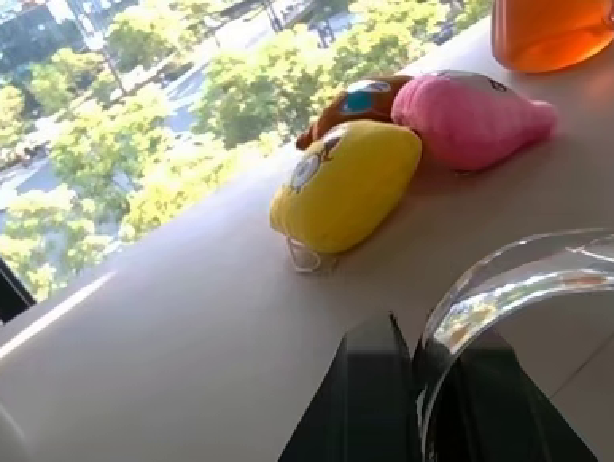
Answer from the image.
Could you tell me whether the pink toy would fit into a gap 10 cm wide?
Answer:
yes
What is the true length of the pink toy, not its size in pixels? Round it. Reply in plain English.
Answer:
The actual length of the pink toy is close to 8 cm.
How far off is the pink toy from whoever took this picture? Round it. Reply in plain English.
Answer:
The pink toy lies at roughly 35 cm from the camera.
